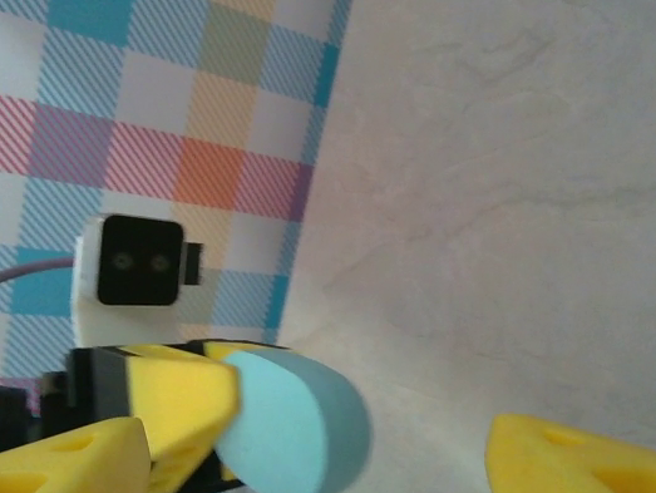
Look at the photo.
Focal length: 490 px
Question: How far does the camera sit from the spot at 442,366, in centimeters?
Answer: 41 cm

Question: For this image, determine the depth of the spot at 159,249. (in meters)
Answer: 0.23 m

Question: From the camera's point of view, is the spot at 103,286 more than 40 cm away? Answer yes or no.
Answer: no

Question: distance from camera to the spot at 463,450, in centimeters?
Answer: 38 cm

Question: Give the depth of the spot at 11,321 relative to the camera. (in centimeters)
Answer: 60 cm

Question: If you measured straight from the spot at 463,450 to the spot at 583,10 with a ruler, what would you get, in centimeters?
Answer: 33 cm

